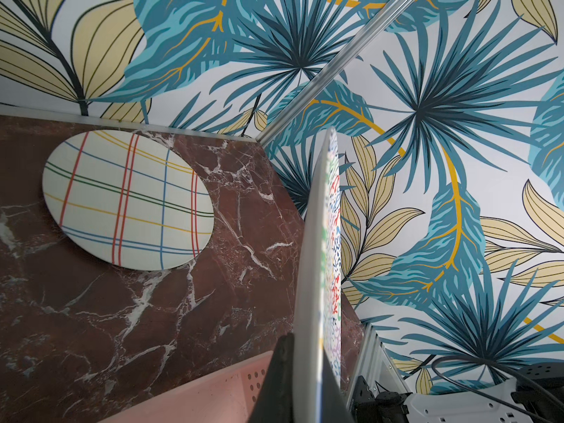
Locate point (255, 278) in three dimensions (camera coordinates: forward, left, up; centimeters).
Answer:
(53.4, 5.7, -13.9)

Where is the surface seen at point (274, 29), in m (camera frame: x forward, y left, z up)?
(0.515, 0.014, 0.370)

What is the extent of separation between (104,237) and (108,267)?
4.2cm

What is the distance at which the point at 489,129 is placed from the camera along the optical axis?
1.844 ft

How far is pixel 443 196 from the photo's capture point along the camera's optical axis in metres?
0.64

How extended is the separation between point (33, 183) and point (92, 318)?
0.18 metres

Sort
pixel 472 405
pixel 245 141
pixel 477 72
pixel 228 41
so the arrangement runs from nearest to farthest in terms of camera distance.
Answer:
pixel 472 405
pixel 228 41
pixel 477 72
pixel 245 141

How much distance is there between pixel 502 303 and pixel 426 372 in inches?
12.63

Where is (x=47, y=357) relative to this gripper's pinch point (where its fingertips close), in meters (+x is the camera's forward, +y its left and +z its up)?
(0.173, 0.254, -0.095)

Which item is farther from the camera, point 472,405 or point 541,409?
point 472,405

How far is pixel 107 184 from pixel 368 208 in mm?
664

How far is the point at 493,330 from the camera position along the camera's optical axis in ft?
2.08

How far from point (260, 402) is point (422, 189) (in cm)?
73.9

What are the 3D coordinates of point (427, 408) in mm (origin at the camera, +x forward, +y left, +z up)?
(417, -266, -337)

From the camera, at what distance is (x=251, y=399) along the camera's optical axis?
0.38m

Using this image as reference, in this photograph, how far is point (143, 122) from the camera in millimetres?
538

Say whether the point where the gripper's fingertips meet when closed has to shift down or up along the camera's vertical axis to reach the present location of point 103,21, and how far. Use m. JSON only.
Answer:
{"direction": "up", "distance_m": 0.297}

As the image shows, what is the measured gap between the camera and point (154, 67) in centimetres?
44.3

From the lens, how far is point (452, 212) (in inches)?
24.99

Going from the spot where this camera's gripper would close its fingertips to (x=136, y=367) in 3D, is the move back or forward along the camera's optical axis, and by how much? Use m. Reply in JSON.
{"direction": "forward", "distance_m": 0.221}

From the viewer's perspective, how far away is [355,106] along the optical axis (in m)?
0.72

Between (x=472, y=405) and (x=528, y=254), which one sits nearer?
(x=472, y=405)

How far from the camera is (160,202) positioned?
44.8cm

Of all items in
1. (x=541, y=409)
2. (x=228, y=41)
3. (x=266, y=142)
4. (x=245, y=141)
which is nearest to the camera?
(x=541, y=409)

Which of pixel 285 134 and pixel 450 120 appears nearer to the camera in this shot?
pixel 450 120

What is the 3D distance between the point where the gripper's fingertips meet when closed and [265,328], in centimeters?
43.4

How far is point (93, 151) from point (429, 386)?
107.2 centimetres
